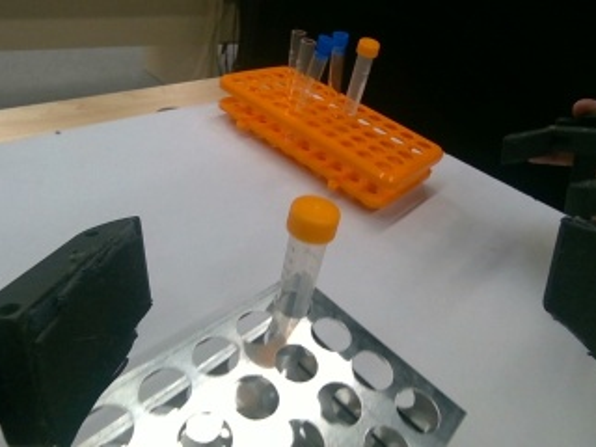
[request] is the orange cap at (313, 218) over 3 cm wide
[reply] No.
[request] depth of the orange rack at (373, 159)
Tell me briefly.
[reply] Around 38.8 cm.
